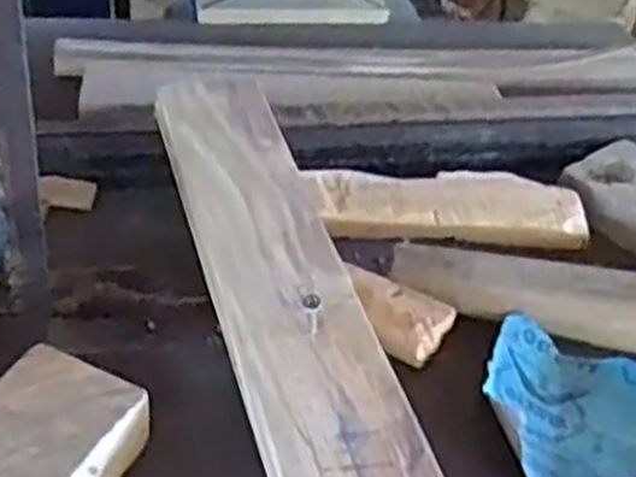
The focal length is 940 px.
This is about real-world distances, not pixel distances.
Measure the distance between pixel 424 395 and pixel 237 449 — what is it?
98 mm

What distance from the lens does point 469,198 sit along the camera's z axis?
0.529 meters

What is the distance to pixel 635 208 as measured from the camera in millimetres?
538

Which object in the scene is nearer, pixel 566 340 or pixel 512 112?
pixel 566 340

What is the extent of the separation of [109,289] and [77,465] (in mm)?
137

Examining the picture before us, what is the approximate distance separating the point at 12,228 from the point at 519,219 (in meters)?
0.272

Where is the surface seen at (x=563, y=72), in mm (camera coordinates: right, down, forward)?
(174, -118, 676)

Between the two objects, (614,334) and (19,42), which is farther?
(614,334)

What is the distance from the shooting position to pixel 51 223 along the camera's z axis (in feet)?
1.643

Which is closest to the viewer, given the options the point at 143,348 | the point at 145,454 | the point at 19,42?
the point at 19,42

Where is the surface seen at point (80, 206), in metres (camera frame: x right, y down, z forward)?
(-0.130, -0.017, 0.508)

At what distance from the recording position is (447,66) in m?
0.667

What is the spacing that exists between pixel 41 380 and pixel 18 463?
0.145ft

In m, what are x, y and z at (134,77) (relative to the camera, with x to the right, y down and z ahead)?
(-0.119, -0.104, 0.599)

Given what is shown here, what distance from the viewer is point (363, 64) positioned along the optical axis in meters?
0.657

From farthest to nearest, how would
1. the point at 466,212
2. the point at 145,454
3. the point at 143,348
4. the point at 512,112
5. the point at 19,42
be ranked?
the point at 512,112 > the point at 466,212 > the point at 143,348 > the point at 145,454 > the point at 19,42

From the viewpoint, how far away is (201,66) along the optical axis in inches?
24.32

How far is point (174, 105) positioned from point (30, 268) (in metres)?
0.136

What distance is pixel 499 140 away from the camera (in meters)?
0.572

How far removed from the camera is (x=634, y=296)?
46.1 centimetres

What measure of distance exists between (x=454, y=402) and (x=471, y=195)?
0.142 m

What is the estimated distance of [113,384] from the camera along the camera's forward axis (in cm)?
37.9

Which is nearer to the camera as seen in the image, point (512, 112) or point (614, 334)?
point (614, 334)
